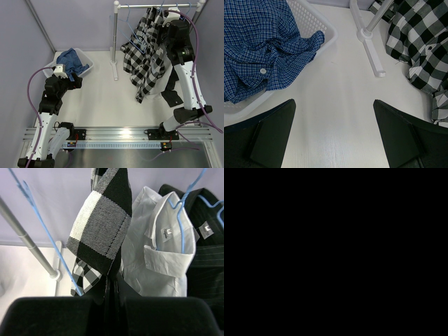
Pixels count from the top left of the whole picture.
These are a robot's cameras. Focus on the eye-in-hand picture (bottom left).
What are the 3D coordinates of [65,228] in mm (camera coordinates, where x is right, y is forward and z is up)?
(-210, 606, 113)

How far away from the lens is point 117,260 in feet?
0.386

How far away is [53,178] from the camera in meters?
0.409

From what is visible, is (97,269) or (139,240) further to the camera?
(139,240)

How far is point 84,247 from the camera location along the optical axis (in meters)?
0.108

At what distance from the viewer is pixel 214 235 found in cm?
26.1

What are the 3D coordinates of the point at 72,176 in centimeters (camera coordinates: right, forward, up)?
(-12.1, 40.3, 22.9)

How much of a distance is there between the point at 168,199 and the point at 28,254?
0.668 meters

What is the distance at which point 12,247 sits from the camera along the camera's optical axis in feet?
2.248

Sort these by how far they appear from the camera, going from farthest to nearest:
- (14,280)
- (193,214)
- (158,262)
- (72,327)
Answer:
1. (14,280)
2. (193,214)
3. (158,262)
4. (72,327)

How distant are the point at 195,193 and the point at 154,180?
0.532 ft

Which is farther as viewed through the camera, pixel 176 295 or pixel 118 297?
pixel 176 295

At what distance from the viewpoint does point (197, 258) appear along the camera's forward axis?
0.269 meters

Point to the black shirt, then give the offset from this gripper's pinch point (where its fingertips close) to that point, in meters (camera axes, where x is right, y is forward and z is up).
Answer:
(210, 248), offset (0.178, 0.098, 0.028)

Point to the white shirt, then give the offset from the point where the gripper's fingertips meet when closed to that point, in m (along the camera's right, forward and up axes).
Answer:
(157, 255), offset (0.086, 0.111, 0.015)

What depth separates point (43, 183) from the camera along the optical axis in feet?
1.397

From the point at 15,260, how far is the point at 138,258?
59.6cm

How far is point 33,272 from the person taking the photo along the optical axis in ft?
2.037

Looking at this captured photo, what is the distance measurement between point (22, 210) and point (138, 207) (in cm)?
44.2

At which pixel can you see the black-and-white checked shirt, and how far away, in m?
(101, 223), 0.105 m
